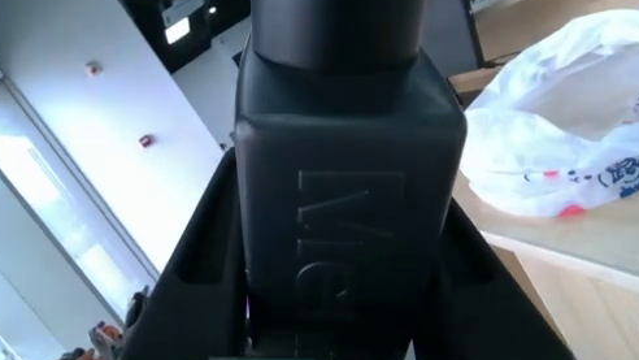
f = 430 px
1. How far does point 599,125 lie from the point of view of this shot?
53.8 centimeters
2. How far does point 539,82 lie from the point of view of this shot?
56.4 centimeters
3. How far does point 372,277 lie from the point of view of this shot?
8.0 centimeters
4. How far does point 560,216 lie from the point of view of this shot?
44.6 centimeters
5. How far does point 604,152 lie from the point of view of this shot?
40.6 centimeters
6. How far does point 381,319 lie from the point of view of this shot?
8.7 centimeters
